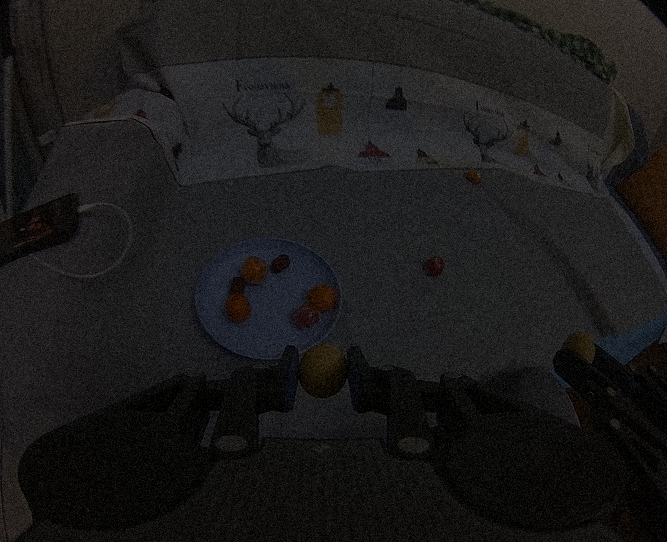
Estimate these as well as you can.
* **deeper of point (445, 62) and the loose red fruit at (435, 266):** point (445, 62)
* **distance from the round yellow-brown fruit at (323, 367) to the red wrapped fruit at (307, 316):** 27 cm
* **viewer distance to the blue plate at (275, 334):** 39 cm
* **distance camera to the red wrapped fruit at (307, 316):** 39 cm
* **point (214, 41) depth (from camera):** 49 cm
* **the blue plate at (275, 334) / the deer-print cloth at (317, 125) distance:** 51 cm
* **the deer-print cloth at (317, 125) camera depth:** 67 cm
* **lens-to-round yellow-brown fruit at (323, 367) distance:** 13 cm
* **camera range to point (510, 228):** 59 cm
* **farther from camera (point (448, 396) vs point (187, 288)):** point (187, 288)
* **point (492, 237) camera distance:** 57 cm
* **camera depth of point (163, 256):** 43 cm
